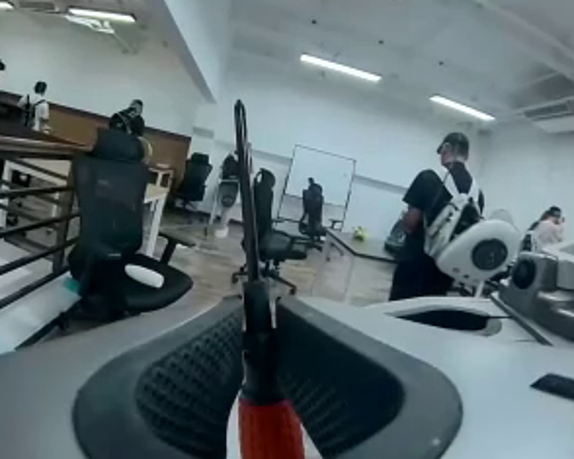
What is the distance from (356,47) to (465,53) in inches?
68.86

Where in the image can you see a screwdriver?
(272, 448)

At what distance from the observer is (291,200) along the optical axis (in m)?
5.439

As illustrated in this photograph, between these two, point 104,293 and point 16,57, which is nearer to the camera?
point 104,293

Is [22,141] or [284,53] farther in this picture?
[284,53]

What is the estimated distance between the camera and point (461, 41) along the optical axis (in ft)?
10.970

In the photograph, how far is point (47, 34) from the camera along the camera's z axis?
3732mm

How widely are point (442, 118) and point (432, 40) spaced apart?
233.7 centimetres

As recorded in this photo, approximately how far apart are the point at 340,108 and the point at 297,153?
1209 millimetres

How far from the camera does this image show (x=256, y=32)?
4.161m

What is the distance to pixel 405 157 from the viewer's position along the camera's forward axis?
5598mm

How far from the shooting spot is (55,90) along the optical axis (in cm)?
407.6

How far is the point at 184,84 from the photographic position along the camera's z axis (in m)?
4.661

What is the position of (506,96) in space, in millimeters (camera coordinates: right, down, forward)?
(4222, -2246, 4554)

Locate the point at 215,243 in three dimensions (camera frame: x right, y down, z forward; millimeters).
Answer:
(-994, 211, 4122)

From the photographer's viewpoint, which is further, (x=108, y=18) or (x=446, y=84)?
(x=446, y=84)

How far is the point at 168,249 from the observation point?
5.596ft

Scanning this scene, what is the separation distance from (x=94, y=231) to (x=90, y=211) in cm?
10.2
